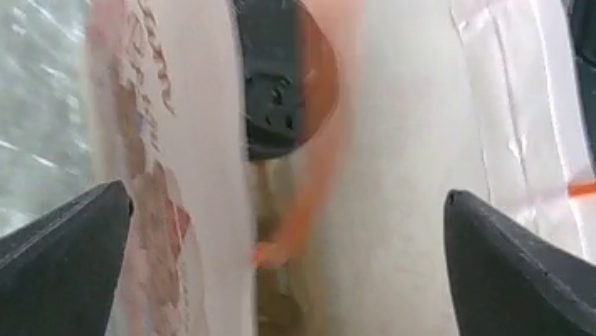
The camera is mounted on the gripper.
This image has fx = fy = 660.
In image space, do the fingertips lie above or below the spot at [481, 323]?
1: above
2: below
1

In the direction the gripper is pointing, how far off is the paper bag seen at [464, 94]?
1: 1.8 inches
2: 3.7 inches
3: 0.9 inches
2

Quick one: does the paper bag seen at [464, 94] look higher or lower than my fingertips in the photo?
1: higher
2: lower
1

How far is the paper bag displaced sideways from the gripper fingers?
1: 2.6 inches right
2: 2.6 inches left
1

